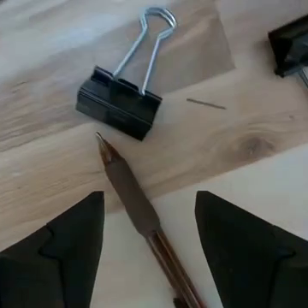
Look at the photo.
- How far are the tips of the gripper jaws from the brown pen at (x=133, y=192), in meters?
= 0.018
